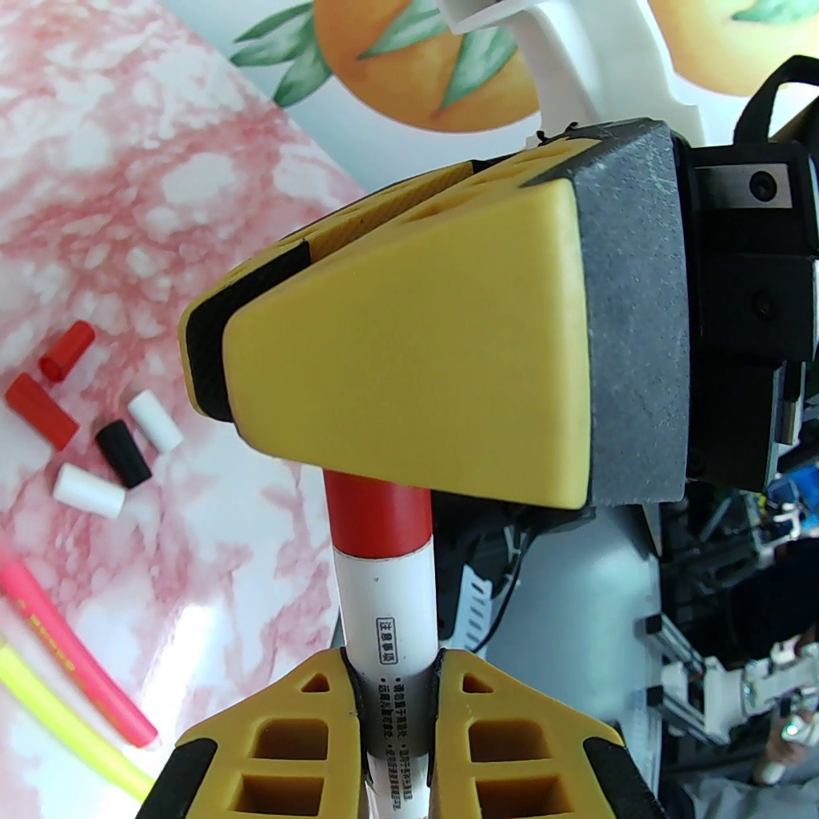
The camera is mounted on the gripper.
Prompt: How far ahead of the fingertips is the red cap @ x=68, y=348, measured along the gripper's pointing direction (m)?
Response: The red cap @ x=68, y=348 is 0.149 m ahead.

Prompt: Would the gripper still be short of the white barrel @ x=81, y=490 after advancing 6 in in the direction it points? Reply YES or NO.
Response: NO

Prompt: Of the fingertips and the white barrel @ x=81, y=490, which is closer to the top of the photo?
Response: The white barrel @ x=81, y=490 is closer to the top edge than the fingertips.

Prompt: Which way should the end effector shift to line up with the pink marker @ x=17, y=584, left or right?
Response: Looks like left.

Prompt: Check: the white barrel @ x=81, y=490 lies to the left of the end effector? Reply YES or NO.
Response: YES

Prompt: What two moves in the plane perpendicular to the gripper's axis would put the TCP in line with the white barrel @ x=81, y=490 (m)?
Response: Move the gripper 0.124 m to the left and 0.038 m down.

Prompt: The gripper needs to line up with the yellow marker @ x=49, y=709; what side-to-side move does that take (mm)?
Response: Looks like 126 mm to the left.

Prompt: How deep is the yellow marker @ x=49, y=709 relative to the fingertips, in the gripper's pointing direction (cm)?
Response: Around 2.3 cm to go.

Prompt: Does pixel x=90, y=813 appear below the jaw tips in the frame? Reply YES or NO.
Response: YES.

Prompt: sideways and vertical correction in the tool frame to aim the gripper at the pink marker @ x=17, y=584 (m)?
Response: The sideways and vertical offset from the gripper's axis to the pink marker @ x=17, y=584 is 0.139 m to the left and 0.050 m down.

